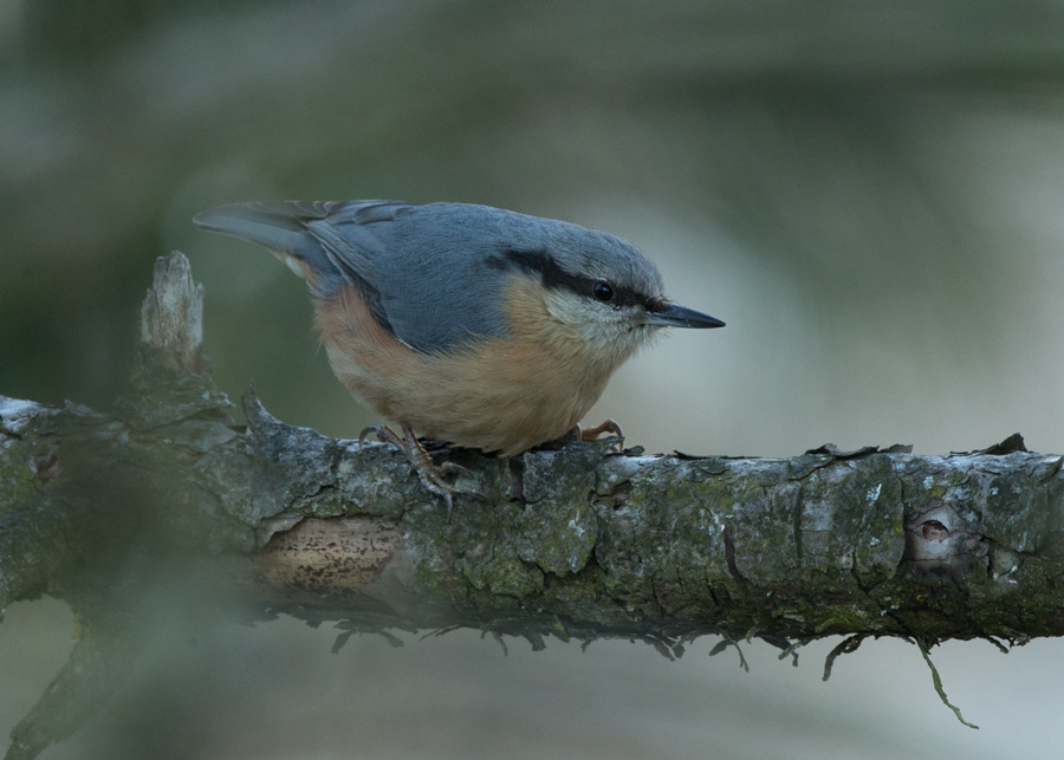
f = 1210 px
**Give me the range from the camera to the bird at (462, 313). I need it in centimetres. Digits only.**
28.6

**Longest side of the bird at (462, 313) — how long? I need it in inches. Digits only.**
5.0

